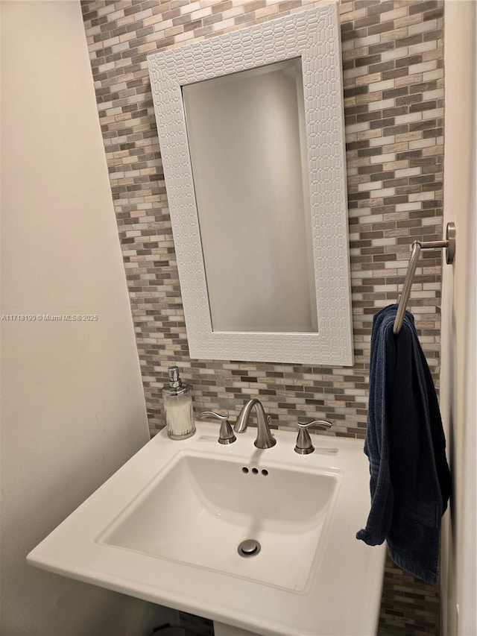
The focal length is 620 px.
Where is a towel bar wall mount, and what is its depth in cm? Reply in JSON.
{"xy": [414, 265], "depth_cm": 85.9}
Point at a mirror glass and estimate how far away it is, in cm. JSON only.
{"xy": [254, 197], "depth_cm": 122.4}
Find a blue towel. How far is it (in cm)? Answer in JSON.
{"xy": [405, 450], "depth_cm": 87.1}
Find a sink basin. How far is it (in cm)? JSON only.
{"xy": [231, 517], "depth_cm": 126.2}
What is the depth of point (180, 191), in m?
1.26
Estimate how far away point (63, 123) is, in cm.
122.6
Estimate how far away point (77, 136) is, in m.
1.26
